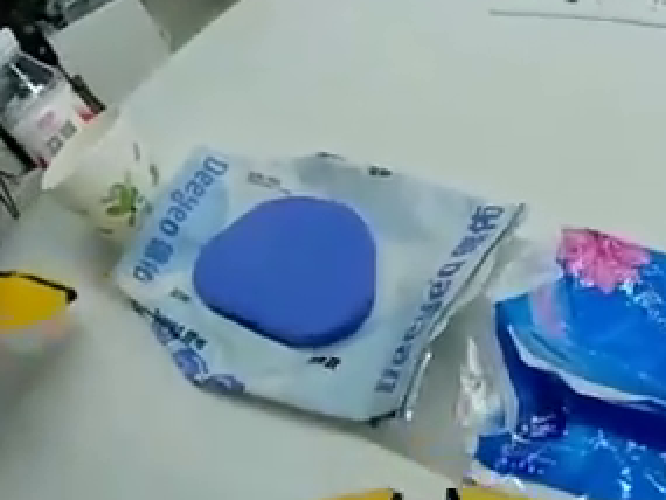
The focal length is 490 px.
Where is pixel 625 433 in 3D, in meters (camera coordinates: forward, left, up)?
(0.123, -0.086, -0.055)

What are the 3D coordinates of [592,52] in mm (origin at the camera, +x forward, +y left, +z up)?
(261, -157, 126)

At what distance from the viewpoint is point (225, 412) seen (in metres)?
0.209

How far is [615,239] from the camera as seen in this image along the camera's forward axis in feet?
0.538

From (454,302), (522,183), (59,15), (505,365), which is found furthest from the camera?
(59,15)

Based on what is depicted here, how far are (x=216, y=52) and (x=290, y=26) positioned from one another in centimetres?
10.5

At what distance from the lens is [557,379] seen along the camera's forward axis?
131 millimetres

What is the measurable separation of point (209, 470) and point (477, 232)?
0.151 m

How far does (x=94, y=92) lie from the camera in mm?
1739

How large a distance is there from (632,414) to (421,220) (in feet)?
0.395

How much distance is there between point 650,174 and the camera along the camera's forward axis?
18.9 centimetres

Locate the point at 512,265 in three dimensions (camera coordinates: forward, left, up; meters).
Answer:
(0.192, -0.073, -0.006)

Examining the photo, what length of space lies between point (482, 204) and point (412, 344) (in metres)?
0.071

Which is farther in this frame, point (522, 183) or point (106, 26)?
point (106, 26)

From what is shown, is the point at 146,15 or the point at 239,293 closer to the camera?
the point at 239,293

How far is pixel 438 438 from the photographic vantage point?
16.2 centimetres

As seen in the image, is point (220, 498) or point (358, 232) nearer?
point (220, 498)

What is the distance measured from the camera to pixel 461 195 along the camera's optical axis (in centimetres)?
20.9

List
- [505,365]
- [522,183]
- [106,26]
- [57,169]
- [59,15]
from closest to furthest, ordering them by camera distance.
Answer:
[505,365], [522,183], [57,169], [106,26], [59,15]

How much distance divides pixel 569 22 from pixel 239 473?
1.117ft

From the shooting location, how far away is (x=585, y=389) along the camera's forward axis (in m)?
0.125

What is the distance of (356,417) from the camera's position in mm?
169

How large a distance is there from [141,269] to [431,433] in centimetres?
19.4
